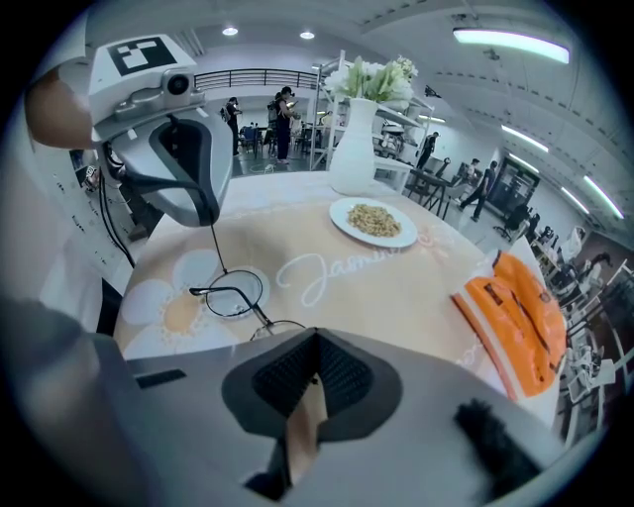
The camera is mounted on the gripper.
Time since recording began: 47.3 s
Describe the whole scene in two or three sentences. A table with a floral cloth stands in a large indoor space, and several things are laid out on it. A robotic gripper is in the foreground, and another gripper-like device with a camera and a black-and-white marker is at the upper left. People, furniture and bright ceiling lights can be seen in the background.
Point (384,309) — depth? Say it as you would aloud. Thirteen centimetres
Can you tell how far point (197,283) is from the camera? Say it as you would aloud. Thirteen centimetres
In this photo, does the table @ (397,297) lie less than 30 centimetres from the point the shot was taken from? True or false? True
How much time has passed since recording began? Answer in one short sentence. 47.3 s have passed since recording began.
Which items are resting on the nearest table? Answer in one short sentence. There is a white vase of flowers, a white plate of food, a pair of glasses and a folded orange item.
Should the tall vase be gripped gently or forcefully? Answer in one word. Gently
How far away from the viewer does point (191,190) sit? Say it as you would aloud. Seven centimetres
